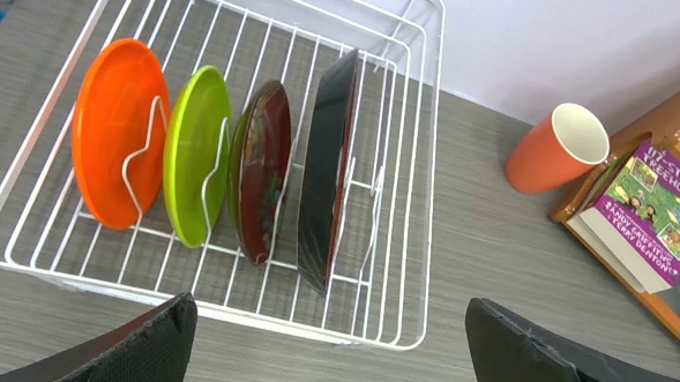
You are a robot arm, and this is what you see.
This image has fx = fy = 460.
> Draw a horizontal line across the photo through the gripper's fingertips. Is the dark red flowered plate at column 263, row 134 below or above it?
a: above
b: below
a
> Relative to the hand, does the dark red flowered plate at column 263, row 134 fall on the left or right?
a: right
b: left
b
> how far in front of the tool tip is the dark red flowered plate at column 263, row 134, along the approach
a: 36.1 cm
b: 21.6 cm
b
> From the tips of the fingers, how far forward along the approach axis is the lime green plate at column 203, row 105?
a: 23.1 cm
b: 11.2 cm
a
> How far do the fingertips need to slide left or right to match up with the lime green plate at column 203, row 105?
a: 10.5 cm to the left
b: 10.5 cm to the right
a
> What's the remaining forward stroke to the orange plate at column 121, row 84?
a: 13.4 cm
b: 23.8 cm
b
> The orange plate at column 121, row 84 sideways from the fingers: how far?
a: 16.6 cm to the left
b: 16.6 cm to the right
a
